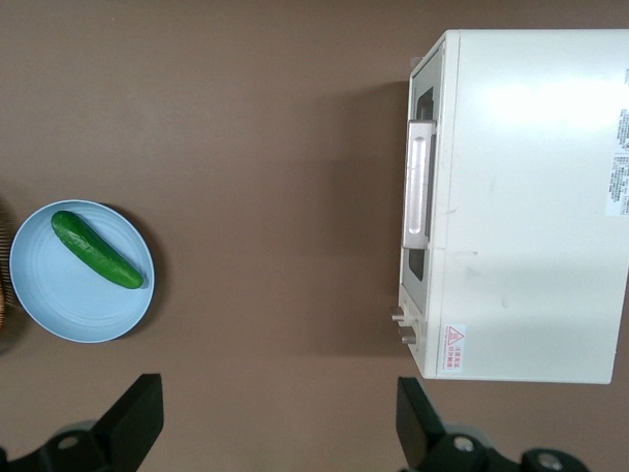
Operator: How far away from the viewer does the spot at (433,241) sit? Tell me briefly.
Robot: Maybe 16.1 in.
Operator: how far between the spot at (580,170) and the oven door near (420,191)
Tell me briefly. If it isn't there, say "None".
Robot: That's roughly 6.1 in.
